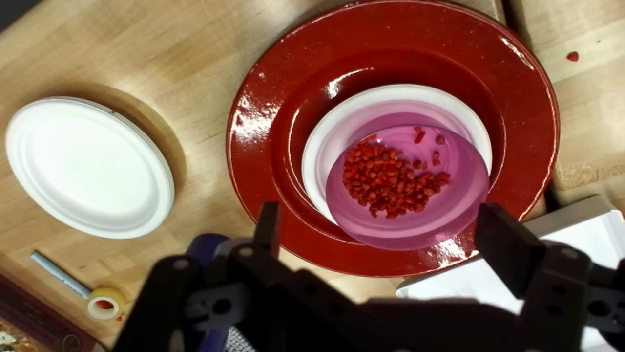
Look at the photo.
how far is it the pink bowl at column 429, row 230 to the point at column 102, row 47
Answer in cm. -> 31
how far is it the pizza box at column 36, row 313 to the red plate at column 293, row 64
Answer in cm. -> 50
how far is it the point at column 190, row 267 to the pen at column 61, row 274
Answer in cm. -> 45
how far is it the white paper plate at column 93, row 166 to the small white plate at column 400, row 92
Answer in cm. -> 29
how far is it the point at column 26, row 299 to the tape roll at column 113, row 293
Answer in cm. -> 13
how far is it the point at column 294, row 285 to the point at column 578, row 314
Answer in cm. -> 7
